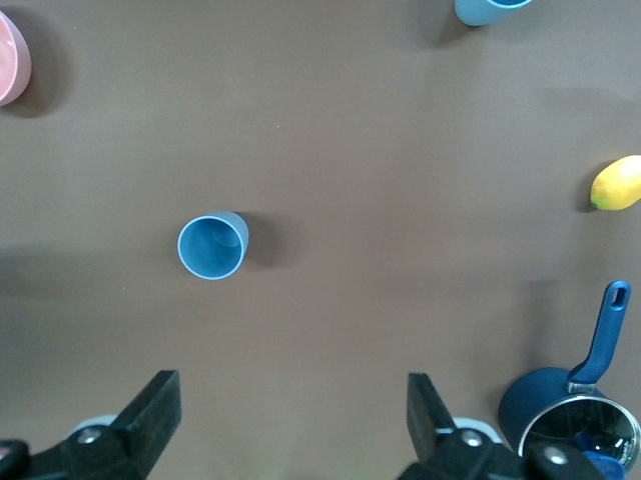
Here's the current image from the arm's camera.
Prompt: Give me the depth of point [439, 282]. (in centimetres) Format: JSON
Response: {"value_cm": 57.6}

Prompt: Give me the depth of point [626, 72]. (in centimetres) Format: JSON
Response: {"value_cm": 50.5}

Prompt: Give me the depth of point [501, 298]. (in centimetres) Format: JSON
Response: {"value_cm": 58.0}

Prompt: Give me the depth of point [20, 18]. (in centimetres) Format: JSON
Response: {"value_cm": 50.0}

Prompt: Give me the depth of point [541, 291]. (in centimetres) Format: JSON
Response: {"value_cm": 57.7}

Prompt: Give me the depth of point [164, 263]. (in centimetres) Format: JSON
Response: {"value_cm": 57.5}

